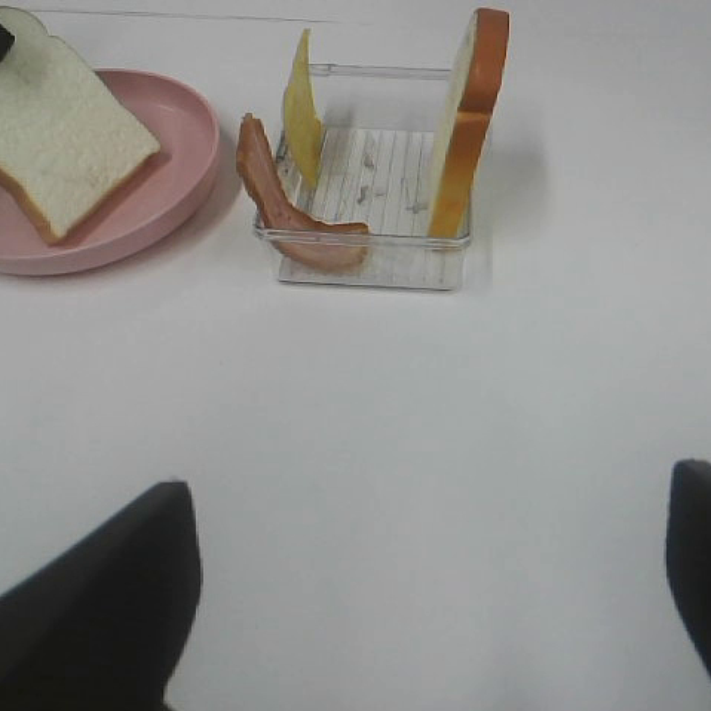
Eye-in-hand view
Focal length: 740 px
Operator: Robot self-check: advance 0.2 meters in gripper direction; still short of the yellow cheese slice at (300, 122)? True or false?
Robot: true
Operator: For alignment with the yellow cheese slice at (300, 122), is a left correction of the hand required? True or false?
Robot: true
